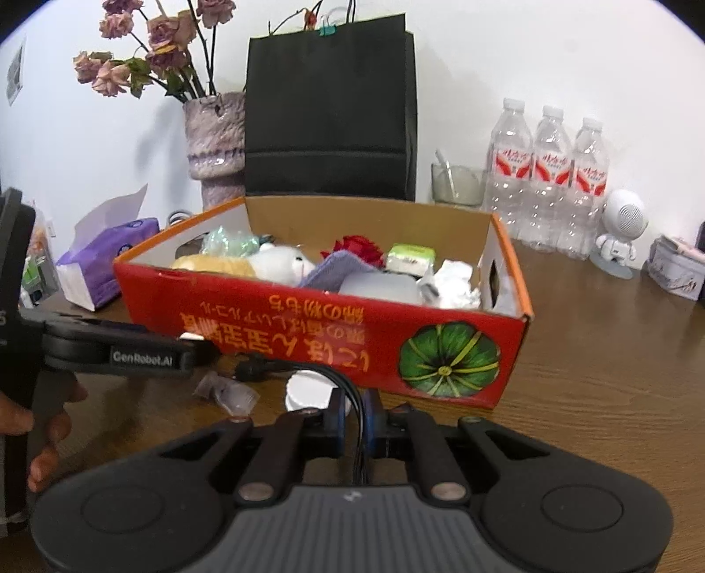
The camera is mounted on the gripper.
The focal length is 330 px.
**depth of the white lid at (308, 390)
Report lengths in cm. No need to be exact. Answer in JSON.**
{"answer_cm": 19}

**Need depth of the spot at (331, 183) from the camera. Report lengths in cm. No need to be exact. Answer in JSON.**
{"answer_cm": 44}

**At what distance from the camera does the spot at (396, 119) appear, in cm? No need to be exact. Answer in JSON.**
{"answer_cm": 36}

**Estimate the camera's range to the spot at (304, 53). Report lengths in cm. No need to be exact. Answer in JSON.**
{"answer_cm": 36}

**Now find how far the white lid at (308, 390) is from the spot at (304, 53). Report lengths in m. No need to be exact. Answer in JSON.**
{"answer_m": 0.46}

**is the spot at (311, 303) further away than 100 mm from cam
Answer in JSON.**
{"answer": true}

